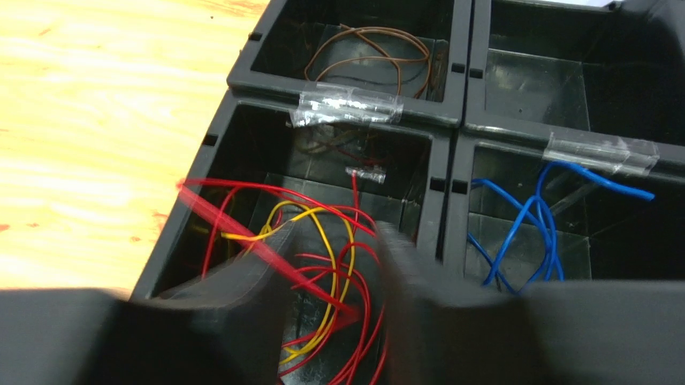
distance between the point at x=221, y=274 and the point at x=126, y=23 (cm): 34.1
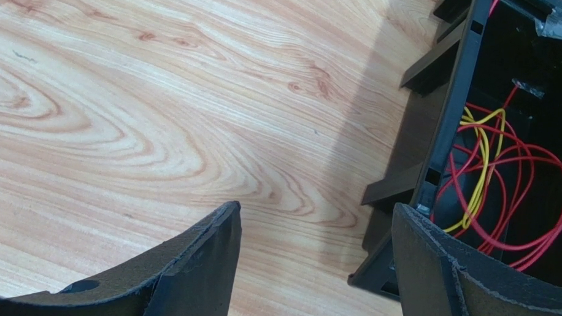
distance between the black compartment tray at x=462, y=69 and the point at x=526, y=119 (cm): 13.2
